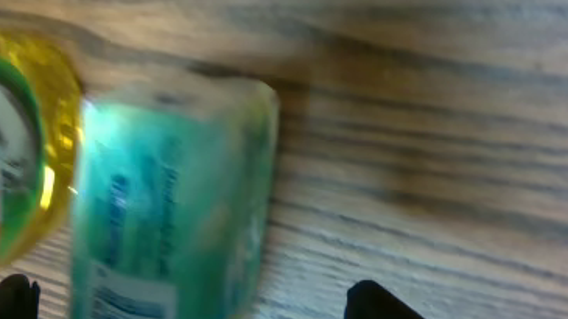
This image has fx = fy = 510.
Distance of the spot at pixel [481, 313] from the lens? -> 4.9 inches.
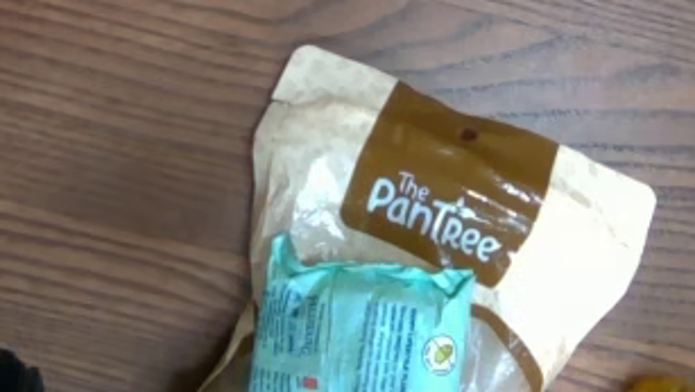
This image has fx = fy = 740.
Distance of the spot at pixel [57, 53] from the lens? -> 11.9 inches.
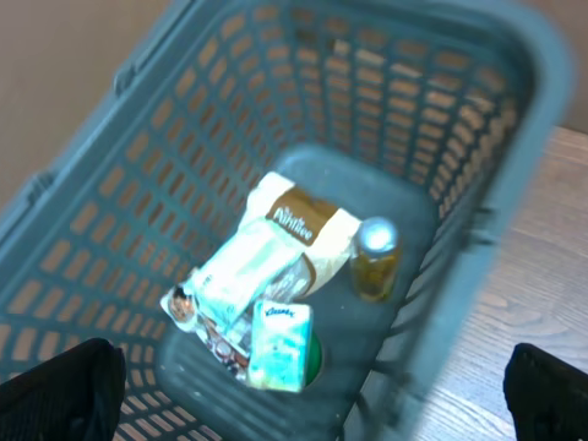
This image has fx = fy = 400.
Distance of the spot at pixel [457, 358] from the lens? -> 17.5 inches.
